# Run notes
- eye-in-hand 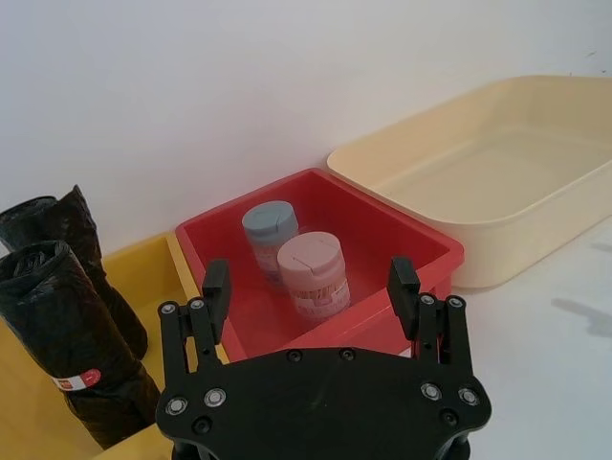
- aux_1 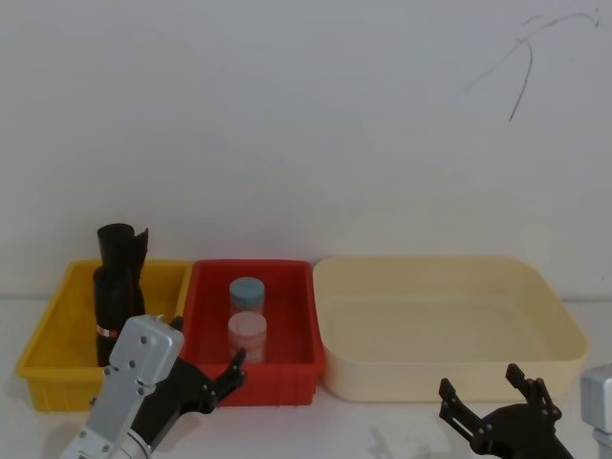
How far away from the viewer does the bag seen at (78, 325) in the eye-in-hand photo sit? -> 205 mm
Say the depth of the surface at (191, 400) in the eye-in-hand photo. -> 99 mm
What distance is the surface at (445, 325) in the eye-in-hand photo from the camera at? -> 141 mm
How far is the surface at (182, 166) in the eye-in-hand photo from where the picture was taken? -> 402 mm
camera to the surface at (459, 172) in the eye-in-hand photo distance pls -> 505 mm
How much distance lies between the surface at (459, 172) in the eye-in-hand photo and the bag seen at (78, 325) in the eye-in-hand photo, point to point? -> 465 mm
